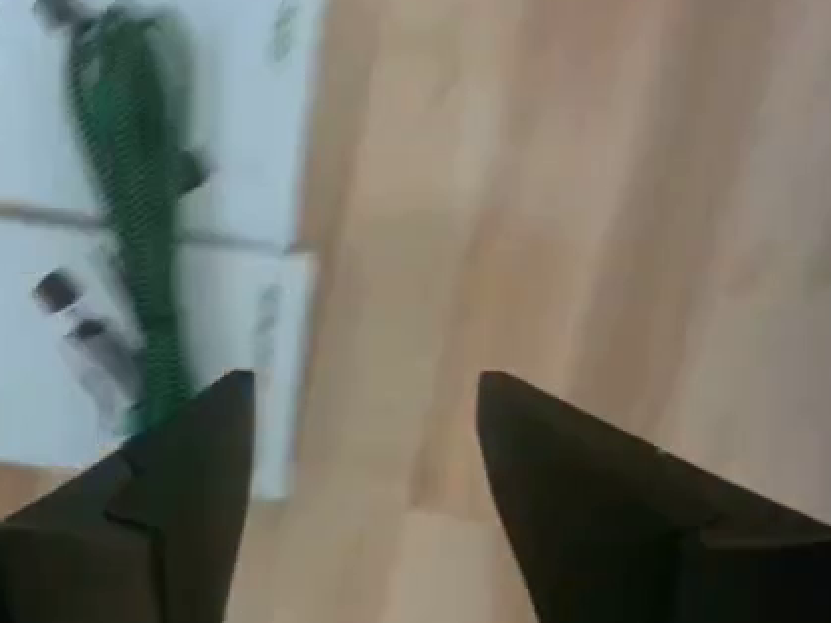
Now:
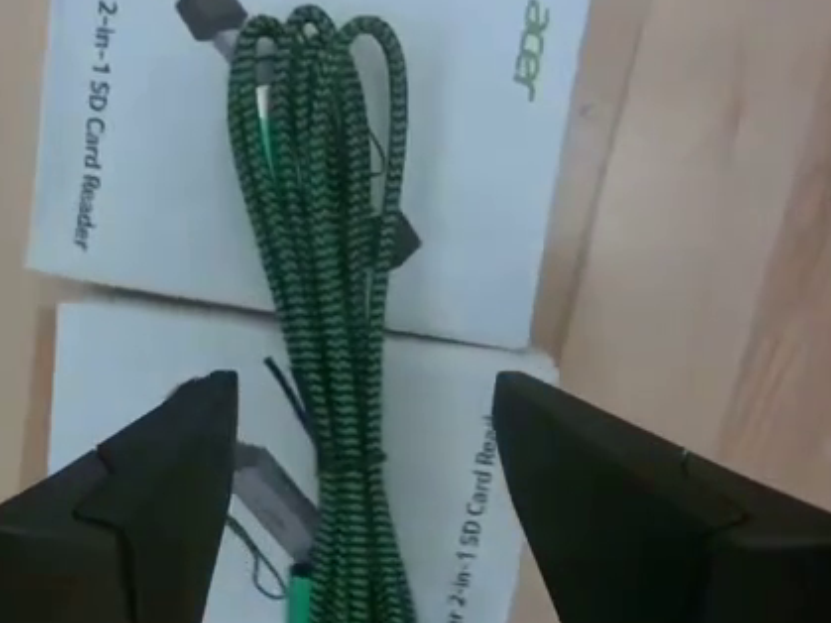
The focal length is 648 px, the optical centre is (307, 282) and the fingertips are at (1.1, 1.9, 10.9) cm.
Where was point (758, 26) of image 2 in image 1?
[460, 16]
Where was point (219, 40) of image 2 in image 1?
[60, 33]
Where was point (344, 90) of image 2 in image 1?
[148, 64]
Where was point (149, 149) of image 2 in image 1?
[18, 107]
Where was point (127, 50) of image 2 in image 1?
[0, 36]
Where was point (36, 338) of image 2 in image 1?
out of view
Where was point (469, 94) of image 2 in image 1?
[239, 65]
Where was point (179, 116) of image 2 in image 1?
[37, 83]
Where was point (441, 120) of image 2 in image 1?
[220, 84]
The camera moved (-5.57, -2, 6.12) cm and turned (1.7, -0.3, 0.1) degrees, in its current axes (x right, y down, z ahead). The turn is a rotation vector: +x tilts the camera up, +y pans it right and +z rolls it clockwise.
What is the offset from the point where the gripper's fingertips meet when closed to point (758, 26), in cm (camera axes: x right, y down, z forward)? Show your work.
Same point in image 1: (460, 16)
Lens distortion: small
Corrected for the turn = (460, 16) rotated by (-1.7, 0.3, -0.1) degrees = (461, 38)
Shift in x = 461 − 758 = -297 px
Pixels from centre = 461 − 307 = 154 px
Depth = (focal length × move right − pixels from centre × move ahead) ÷ shift = (648 × (-5.57) − 154 × 6.12) ÷ (-297) = (-3609.36 − 942.48) ÷ (-297) = -4551.84 ÷ (-297) = 15.3 cm
Right of the camera ≈ 10.8 cm
Down from the camera ≈ -6.1 cm
Offset = (right, down, depth) − fingertips = (10.8, -6.1, 15.3) − (1.1, 1.9, 10.9) = (9.7, -8.0, 4.4) cm
Would the fingertips close on that exact spot? no
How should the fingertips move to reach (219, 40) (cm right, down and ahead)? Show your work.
Same point in image 1: (60, 33)
Lens distortion: small
Corrected for the turn = (60, 33) rotated by (-1.7, 0.3, -0.1) degrees = (66, 56)
Shift in x = 66 − 219 = -153 px
Pixels from centre = 66 − 307 = -241 px
Depth = (focal length × move right − pixels from centre × move ahead) ÷ shift = (648 × (-5.57) − (-241) × 6.12) ÷ (-153) = (-3609.36 − (-1474.92)) ÷ (-153) = -2134.44 ÷ (-153) = 14.0 cm
Right of the camera = (x − centre x) × depth ÷ focal length = (219 − 307) × 14.0 ÷ 648 = -1.9 cm
Down from the camera = (y − centre y) × depth ÷ focal length = (40 − 282) × 14.0 ÷ 648 = -5.2 cm
Offset = (right, down, depth) − fingertips = (-1.9, -5.2, 14.0) − (1.1, 1.9, 10.9) = (-3.0, -7.1, 3.1) cm
Would the fingertips close on that exact spot? no
